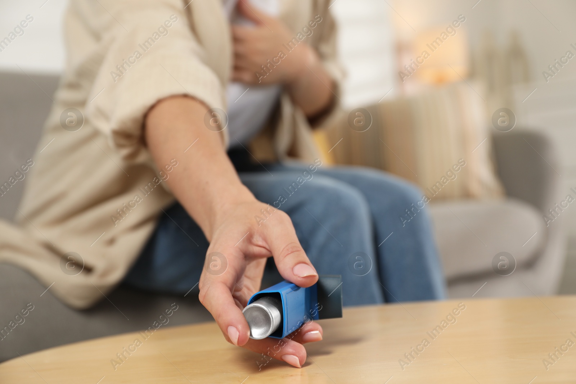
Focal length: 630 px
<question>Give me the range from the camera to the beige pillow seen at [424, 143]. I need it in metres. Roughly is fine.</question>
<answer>1.68</answer>
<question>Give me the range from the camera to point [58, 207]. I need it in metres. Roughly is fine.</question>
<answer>0.88</answer>
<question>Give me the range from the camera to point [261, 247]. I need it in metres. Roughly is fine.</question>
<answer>0.56</answer>
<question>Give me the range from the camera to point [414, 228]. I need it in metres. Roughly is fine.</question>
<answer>0.88</answer>
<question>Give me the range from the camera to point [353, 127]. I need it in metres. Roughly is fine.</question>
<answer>1.79</answer>
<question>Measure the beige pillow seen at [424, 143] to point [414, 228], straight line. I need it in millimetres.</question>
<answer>833</answer>
